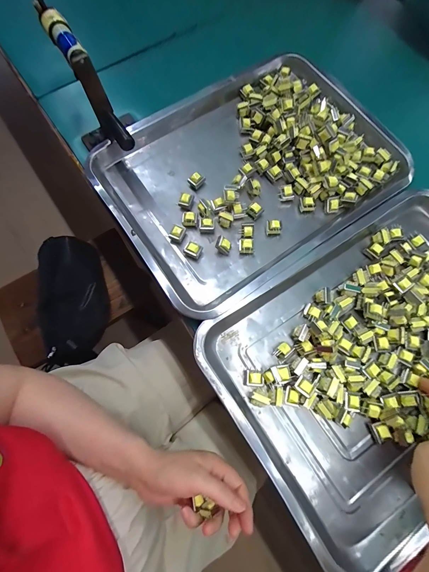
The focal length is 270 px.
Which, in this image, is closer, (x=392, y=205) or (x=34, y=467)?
(x=34, y=467)

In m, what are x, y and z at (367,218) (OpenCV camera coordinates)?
(0.196, -0.085, 0.343)

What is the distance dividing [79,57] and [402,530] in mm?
560

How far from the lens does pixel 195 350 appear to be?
0.960ft

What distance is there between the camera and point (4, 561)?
6.90 inches

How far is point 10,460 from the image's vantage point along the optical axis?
0.695ft

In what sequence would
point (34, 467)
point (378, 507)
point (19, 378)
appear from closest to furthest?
point (34, 467), point (378, 507), point (19, 378)

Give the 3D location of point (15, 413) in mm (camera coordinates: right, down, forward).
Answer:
(-227, 145, 307)

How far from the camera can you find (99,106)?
0.314 m

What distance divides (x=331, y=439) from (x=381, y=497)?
0.071 metres

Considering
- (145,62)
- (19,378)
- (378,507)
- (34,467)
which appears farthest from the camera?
(145,62)

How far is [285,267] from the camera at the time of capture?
32.1cm

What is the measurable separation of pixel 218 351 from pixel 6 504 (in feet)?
0.688

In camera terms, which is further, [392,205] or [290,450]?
[392,205]

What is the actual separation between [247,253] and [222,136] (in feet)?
0.607

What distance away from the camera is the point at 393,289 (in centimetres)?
32.1

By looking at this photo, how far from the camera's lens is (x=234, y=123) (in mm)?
399

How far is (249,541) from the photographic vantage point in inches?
27.33

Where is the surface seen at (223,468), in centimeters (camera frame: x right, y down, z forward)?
(1.0, 21.4, 31.6)

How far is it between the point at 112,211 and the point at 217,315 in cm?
18.2

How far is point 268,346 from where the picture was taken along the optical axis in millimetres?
316

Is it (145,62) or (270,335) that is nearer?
(270,335)

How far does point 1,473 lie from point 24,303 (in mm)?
494
